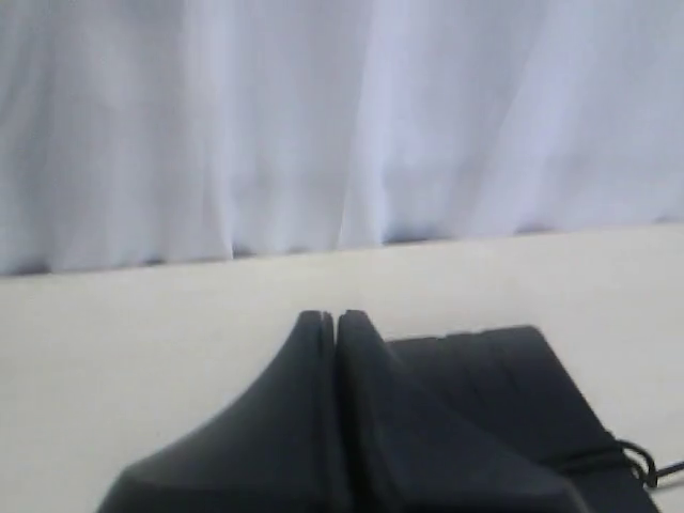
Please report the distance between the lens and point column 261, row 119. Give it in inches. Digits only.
22.3
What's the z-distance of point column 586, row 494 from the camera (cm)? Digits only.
41.6
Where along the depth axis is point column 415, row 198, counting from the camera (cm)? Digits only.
69.2
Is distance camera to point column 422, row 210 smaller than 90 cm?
Yes.
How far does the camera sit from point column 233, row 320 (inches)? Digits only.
23.7
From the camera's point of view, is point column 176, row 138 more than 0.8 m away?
No.
